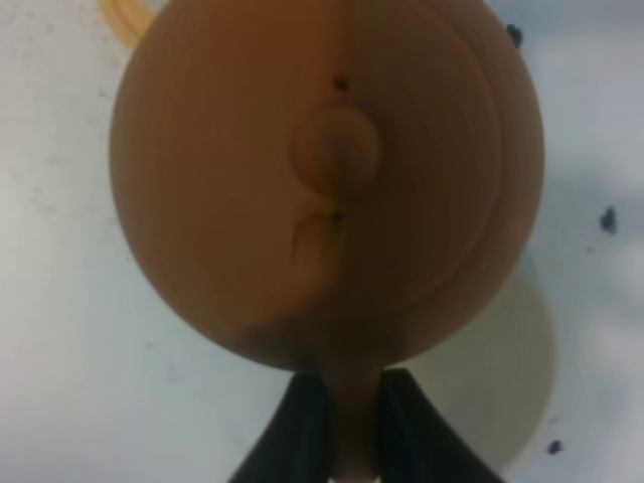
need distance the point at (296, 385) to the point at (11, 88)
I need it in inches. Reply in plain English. Roughly 5.7 inches in a straight line.
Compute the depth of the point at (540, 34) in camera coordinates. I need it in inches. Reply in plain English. Somewhere near 9.1 inches.
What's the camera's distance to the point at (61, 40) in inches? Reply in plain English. 7.6 inches from the camera.
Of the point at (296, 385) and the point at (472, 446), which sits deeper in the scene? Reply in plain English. The point at (472, 446) lies farther out.
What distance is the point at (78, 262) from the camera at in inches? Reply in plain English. 8.1 inches or so.
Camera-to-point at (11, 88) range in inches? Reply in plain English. 7.6 inches from the camera.
